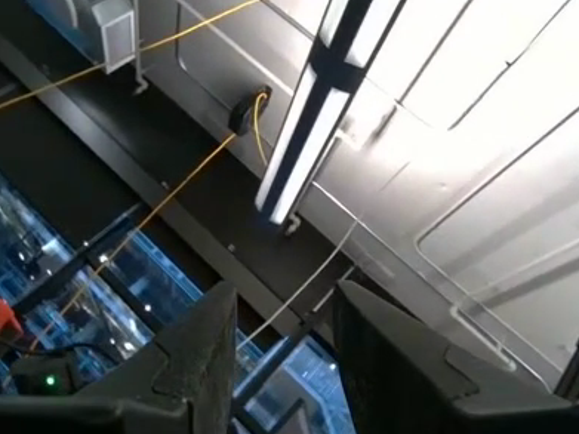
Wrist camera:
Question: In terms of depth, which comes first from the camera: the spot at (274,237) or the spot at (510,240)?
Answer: the spot at (510,240)

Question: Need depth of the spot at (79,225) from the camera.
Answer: 3.44m

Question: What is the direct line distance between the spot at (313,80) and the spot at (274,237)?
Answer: 2.10m

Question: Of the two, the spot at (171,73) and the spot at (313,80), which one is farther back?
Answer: the spot at (171,73)

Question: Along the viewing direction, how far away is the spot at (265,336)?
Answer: 3.59m

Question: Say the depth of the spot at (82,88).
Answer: 3.82m

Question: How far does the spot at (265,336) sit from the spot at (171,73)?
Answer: 2.25m

